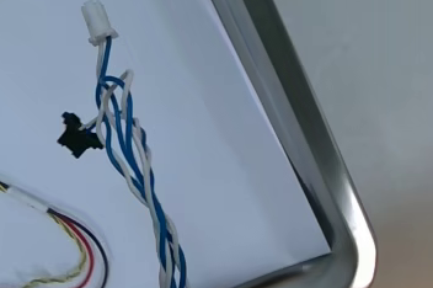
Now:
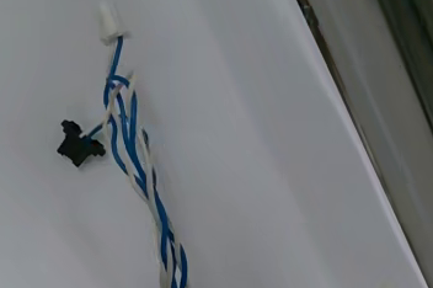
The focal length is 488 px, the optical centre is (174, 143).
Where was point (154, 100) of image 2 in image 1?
[110, 22]
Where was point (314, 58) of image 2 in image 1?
out of view
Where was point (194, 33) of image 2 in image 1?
out of view
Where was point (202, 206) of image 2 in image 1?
[139, 89]
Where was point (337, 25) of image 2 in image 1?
out of view
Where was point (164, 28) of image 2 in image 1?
out of view
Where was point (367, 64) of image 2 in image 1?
out of view
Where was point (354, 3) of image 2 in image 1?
out of view
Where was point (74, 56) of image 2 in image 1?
out of view
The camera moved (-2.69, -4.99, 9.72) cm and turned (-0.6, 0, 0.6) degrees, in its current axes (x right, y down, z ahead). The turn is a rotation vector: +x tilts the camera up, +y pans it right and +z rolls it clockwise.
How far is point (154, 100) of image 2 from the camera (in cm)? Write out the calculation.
Match in image 1: (110, 22)
Lens distortion: small
Corrected for the turn = (110, 22) rotated by (0.6, 0, -0.6) degrees = (109, 17)
Disparity in y = 17 - 100 = -83 px
Pixels from centre = 17 - 143 = -126 px
Depth = (focal length × move down - pixels from centre × move ahead) / disparity = (488 × (-4.99) - (-126) × 9.72) / (-83) = (-2435.12 - (-1224.72)) / (-83) = -1210.4 / (-83) = 14.6 cm
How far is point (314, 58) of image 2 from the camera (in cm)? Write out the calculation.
Match in image 1: out of view, so can't triangulate
Estimated depth ≈ 14.2 cm
